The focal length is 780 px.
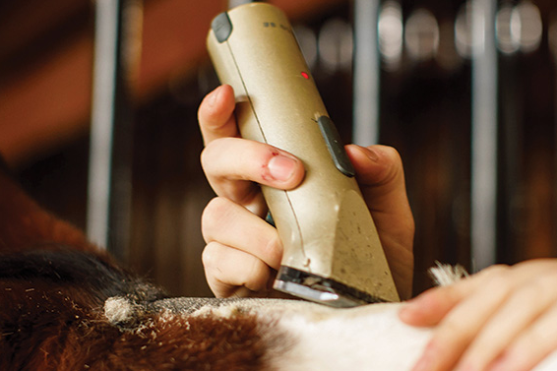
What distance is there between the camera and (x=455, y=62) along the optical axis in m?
2.03

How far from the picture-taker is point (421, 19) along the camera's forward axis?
2.02 meters

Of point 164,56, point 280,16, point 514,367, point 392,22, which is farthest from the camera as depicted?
point 164,56

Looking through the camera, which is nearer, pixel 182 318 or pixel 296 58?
pixel 182 318

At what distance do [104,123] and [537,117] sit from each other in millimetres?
1480

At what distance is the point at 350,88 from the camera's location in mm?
2222

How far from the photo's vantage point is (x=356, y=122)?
96cm

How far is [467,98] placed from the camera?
194 centimetres

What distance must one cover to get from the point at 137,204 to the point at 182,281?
617mm

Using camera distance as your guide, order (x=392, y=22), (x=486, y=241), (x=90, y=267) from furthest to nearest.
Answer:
(x=392, y=22)
(x=486, y=241)
(x=90, y=267)

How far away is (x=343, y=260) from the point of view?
0.41 metres

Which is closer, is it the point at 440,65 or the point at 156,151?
the point at 440,65

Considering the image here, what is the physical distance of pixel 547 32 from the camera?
192 centimetres

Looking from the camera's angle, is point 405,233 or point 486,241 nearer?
point 405,233

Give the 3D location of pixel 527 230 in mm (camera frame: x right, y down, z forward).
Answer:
(644, 116, 1959)

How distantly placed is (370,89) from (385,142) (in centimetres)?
9

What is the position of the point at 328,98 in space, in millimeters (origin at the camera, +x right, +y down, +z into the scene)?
(153, -263, 2365)

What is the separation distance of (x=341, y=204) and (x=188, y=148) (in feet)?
7.47

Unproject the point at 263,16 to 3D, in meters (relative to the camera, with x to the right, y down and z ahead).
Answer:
(-0.01, -0.10, 0.48)

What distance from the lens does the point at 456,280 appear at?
13.9 inches

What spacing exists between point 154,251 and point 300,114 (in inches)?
86.7

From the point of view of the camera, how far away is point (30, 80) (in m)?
3.21

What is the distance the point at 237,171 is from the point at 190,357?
178 mm
